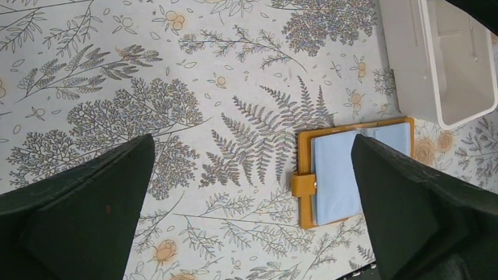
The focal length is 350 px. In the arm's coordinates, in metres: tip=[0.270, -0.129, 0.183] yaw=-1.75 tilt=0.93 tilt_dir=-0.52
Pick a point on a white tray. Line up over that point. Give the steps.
White tray: pixel (450, 49)
Spot straight below the gripper: (178, 119)
Gap right in the image ≈ 0.321 m
Gap up in the image ≈ 0.076 m
Image right, in the arm's axes = (cos(yaw), sin(yaw)) = (cos(-1.75), sin(-1.75)) = (-0.178, -0.984)
Image up, in the arm's axes = (-sin(yaw), cos(yaw)) = (0.984, -0.178)
Move = gap right · image right + gap up · image up = 0.321 · (-0.178, -0.984) + 0.076 · (0.984, -0.178) = (0.018, -0.329) m
New position = tip + move = (0.270, -0.129) + (0.018, -0.329) = (0.288, -0.458) m
Distance to move = √(0.018² + (-0.329)²) = 0.329 m
Lined up already (within 0.02 m)? 0.329 ≥ 0.02, so no
